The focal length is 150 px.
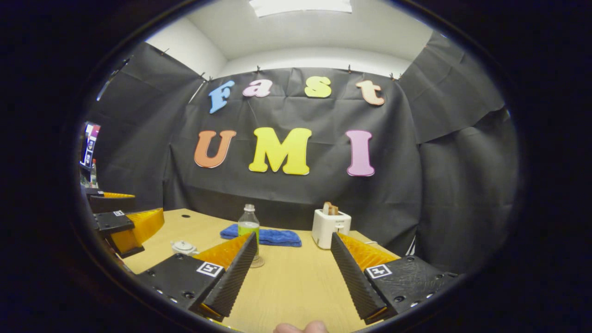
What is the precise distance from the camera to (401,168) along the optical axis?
2.372ft

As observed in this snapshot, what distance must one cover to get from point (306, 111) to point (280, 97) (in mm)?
268

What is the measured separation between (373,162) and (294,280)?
2.498ft

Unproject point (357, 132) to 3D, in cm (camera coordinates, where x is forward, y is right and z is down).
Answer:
(81.9, 36.8, -26.3)

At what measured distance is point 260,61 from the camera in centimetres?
128.4

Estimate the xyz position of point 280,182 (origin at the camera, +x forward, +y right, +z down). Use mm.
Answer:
(831, -94, 79)

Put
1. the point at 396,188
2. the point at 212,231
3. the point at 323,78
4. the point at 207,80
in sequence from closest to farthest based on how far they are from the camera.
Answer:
the point at 212,231 → the point at 396,188 → the point at 323,78 → the point at 207,80

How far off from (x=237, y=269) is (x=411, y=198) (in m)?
0.927

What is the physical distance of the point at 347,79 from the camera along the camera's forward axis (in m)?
1.012

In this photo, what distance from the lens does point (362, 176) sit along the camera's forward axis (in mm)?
767

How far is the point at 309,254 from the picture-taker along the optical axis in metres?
0.478

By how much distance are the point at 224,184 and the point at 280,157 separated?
41.5cm

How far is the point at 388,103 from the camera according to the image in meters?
0.842

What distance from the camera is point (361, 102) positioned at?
35.91 inches

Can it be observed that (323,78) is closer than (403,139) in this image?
No

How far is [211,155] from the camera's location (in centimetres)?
93.8

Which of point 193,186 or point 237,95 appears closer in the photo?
point 193,186

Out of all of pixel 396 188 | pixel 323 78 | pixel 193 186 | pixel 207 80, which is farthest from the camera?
pixel 207 80

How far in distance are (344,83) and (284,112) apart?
0.622 m

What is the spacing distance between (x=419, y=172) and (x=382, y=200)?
0.334 metres

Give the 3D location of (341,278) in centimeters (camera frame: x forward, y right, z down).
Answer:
(29.4, 12.4, 34.2)

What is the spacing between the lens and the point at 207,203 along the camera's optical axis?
2.795 ft

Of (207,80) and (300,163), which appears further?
(207,80)
